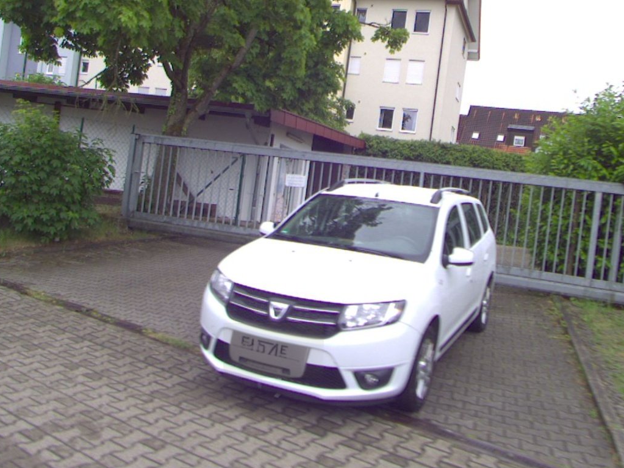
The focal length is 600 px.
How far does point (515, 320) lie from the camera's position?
745cm

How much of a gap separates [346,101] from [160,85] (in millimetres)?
16601

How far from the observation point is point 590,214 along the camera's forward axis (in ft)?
29.1

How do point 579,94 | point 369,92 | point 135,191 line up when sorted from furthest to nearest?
point 369,92
point 135,191
point 579,94

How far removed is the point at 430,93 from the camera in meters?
34.0

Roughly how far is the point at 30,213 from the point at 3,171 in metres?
0.68

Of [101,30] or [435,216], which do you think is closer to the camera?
[435,216]

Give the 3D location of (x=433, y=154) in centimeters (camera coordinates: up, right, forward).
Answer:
(306, 484, 2368)

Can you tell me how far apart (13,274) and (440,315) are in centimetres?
592

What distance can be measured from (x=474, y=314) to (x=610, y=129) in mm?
4553

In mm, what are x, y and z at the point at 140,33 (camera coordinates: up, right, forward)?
(2573, -2282, 7996)

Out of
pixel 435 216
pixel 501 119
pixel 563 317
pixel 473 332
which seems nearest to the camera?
pixel 435 216

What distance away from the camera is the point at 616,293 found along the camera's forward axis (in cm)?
839

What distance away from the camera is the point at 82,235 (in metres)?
9.60

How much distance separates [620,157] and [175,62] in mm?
7415

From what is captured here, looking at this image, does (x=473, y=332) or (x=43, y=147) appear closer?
(x=473, y=332)

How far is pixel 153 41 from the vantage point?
936cm

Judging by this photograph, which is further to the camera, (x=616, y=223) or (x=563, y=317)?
(x=616, y=223)

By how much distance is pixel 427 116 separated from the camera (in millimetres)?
34101

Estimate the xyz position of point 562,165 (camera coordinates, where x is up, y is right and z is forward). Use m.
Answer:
(1.03, 3.91, 9.27)

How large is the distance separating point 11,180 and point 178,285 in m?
2.74

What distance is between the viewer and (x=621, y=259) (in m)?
8.60

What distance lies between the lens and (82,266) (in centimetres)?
859
